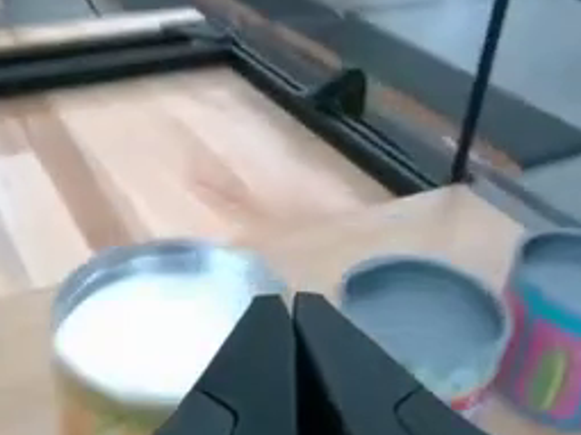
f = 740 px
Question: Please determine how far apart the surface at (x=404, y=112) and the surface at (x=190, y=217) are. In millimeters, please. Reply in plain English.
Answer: Going straight from the surface at (x=404, y=112) to the surface at (x=190, y=217) covers 2162 millimeters.

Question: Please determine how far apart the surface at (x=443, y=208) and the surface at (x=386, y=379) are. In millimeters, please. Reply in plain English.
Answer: Going straight from the surface at (x=443, y=208) to the surface at (x=386, y=379) covers 389 millimeters.

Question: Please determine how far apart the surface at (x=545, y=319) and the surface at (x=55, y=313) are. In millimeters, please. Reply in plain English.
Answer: Going straight from the surface at (x=545, y=319) to the surface at (x=55, y=313) covers 196 millimeters.

